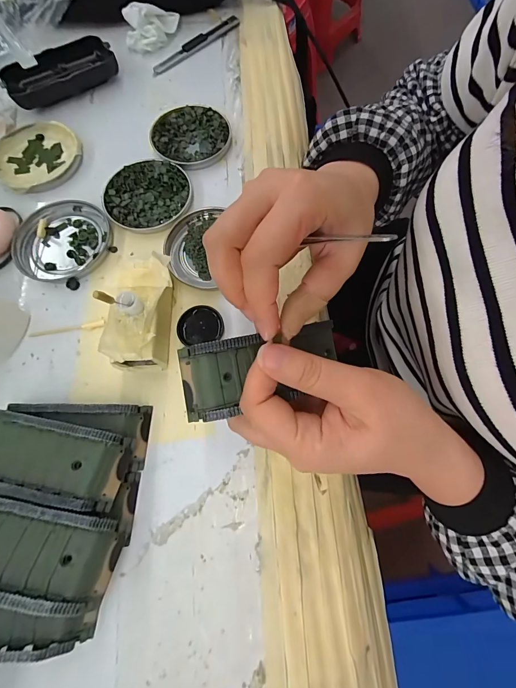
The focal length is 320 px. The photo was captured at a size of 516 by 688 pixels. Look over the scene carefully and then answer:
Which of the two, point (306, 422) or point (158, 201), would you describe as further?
point (158, 201)

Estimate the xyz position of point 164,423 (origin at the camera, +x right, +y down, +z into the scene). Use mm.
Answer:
(-66, 54, 260)

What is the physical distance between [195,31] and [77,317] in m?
0.384

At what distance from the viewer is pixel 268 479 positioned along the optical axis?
244mm

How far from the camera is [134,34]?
1.131 ft

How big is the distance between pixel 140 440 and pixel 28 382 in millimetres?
102

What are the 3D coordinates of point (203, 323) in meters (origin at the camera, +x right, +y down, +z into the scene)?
(-0.041, -0.021, 0.272)

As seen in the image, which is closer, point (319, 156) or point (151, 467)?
point (319, 156)

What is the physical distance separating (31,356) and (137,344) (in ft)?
0.339

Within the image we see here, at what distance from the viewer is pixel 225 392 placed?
0.195 meters

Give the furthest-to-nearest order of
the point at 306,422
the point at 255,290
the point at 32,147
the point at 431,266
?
the point at 32,147 → the point at 431,266 → the point at 306,422 → the point at 255,290

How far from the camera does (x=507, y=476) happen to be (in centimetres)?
20.2

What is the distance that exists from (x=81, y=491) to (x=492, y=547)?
0.253 m

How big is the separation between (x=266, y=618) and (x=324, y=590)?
40mm

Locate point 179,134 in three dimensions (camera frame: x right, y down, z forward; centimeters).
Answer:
(-7.9, -22.0, 31.8)

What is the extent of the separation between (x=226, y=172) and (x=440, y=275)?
8.90 inches

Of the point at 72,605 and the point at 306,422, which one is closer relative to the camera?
the point at 306,422

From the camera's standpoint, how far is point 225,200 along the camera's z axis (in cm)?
30.2

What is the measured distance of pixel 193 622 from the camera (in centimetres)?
23.3

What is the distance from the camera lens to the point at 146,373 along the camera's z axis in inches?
10.57

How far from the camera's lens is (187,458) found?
9.98 inches

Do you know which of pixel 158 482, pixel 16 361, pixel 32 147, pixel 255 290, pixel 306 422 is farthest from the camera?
pixel 32 147

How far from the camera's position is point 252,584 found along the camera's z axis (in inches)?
9.17
